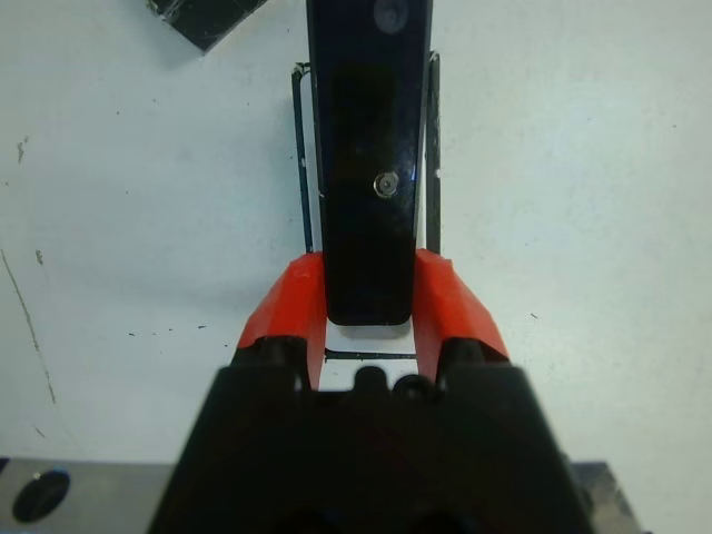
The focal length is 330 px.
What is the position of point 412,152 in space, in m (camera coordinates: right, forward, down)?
(0.012, 0.091, -0.037)

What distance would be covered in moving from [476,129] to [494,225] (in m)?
0.038

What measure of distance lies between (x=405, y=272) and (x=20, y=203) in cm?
17.8

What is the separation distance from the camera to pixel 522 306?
5.60 inches

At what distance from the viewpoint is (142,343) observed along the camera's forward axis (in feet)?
0.517

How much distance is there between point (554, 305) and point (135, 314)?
18.9cm

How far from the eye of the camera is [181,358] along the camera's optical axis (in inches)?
6.23

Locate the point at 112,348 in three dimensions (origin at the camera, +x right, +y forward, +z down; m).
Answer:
(-0.123, 0.160, 0.029)

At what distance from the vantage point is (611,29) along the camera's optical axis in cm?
11.8

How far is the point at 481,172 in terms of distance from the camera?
132mm

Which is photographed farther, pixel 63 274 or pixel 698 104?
pixel 63 274

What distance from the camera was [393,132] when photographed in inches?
3.49

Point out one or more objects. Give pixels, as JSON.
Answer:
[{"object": "box", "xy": [428, 166]}]

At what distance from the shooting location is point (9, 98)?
13.7cm

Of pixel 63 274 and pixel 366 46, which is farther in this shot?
pixel 63 274

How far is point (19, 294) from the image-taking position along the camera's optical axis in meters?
0.157

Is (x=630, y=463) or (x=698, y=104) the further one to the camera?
(x=630, y=463)
